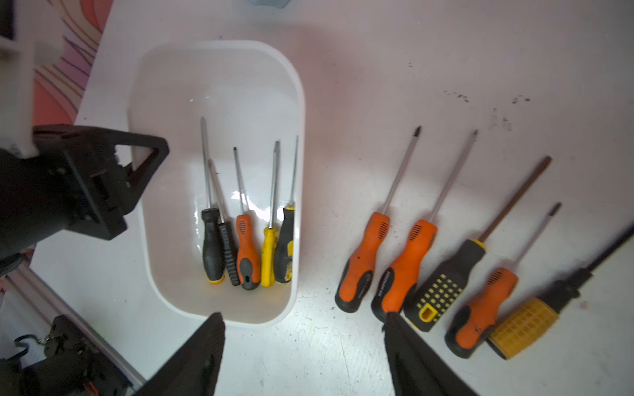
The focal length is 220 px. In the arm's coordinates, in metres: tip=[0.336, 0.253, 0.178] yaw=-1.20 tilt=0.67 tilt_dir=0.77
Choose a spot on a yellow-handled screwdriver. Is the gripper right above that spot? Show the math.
Yellow-handled screwdriver: pixel (522, 325)
Going straight down, the gripper lands at: (350, 272)
Gap right in the picture ≈ 0.138 m
Gap up in the picture ≈ -0.032 m
Picture right, in the arm's axes = (cos(yaw), sin(yaw)) = (cos(-1.20), sin(-1.20)) = (0.362, -0.932)
Picture up, in the arm's axes = (-sin(yaw), cos(yaw)) = (0.932, 0.362)
Move = gap right * picture right + gap up * picture up = 0.138 * (0.362, -0.932) + (-0.032) * (0.932, 0.362) = (0.020, -0.140) m
Target = tip + move = (0.336, 0.253) + (0.020, -0.140) = (0.356, 0.113) m
Distance to move = sqrt(0.020^2 + (-0.140)^2) = 0.141 m
Lined up (within 0.02 m)? 0.141 >= 0.02, so no
